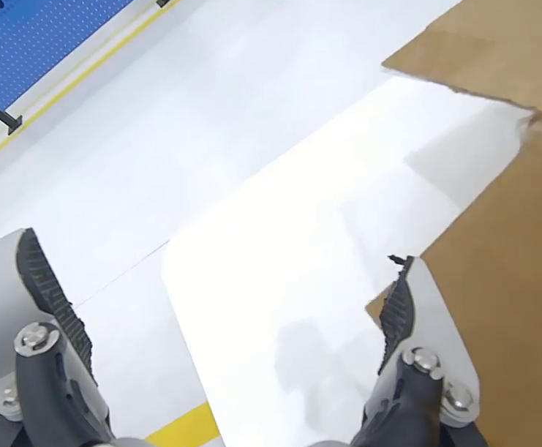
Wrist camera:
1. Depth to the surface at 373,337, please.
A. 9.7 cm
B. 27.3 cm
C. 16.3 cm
B
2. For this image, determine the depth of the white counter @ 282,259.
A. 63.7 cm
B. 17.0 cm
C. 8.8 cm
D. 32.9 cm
D
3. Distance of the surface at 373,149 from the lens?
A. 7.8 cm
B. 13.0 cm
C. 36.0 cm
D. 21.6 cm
C
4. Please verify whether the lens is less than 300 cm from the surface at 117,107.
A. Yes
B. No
A
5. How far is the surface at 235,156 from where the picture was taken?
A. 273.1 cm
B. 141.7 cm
B
